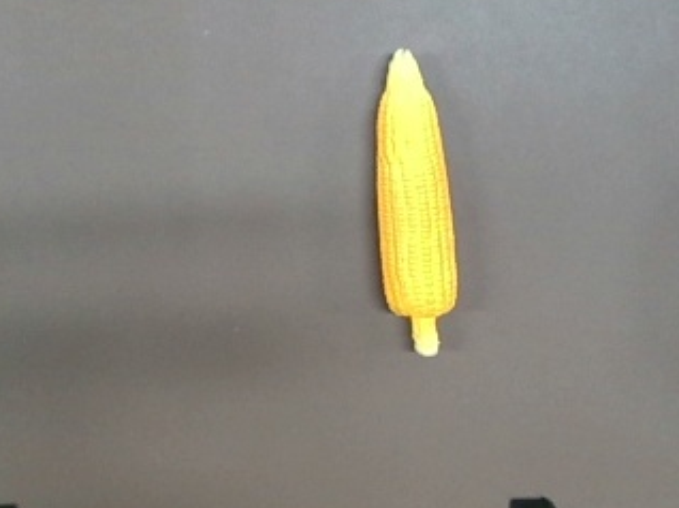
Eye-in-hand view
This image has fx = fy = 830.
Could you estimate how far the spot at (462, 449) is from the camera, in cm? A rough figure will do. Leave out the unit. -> 62
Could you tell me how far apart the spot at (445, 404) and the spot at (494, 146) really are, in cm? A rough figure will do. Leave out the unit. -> 19
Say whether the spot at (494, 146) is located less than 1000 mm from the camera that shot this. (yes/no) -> yes
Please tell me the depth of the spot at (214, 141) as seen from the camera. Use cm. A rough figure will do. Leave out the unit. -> 58
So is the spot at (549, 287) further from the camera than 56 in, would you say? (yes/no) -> no
